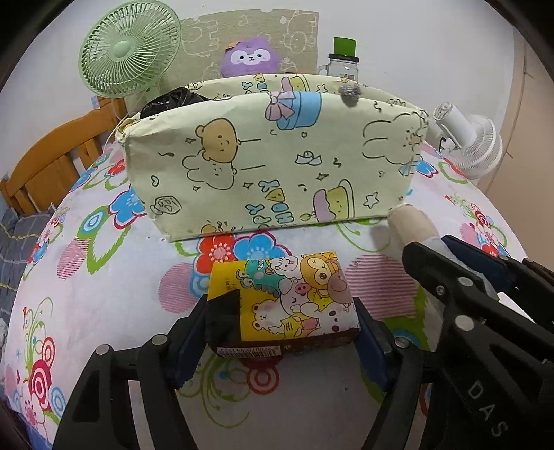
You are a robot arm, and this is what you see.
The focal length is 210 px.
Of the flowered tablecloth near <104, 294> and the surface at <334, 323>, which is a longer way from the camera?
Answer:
The flowered tablecloth near <104, 294>
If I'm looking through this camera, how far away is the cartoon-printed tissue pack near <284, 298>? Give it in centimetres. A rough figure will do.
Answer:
About 10 centimetres
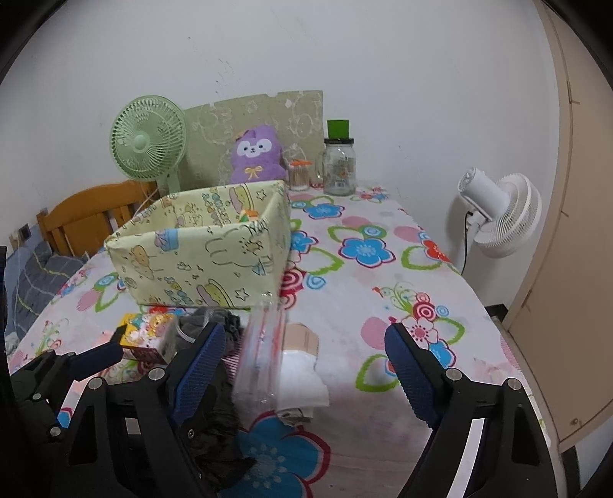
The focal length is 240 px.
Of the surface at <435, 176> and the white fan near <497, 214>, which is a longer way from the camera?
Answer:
The surface at <435, 176>
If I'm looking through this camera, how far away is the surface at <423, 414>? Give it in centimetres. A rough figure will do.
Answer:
About 6 centimetres
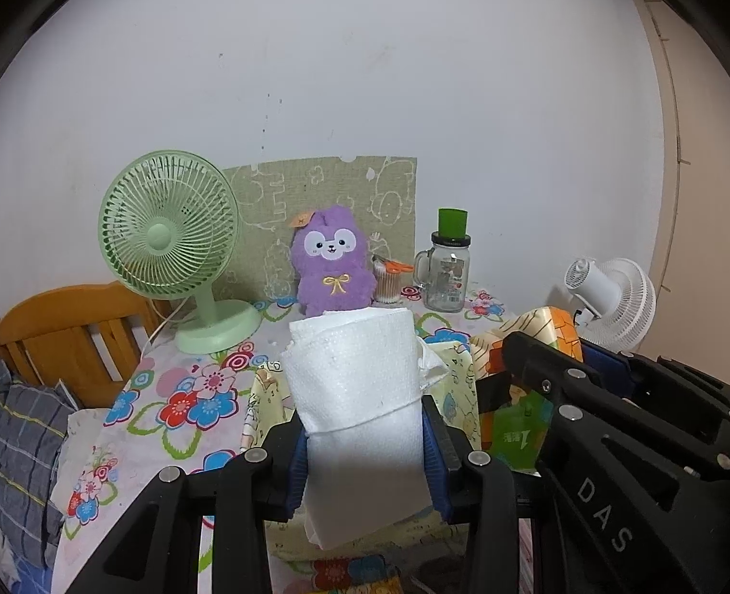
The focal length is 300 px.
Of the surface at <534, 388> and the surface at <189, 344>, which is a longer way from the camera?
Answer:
The surface at <189, 344>
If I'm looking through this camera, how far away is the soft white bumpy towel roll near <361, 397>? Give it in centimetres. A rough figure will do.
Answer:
About 9 centimetres
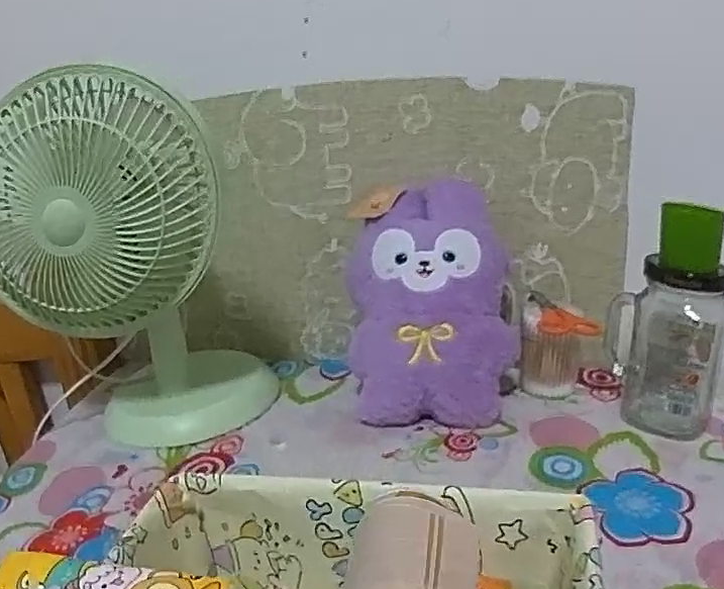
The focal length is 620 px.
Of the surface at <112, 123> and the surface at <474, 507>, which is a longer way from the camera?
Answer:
The surface at <112, 123>
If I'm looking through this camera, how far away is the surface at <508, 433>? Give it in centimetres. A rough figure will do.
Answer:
About 48 centimetres
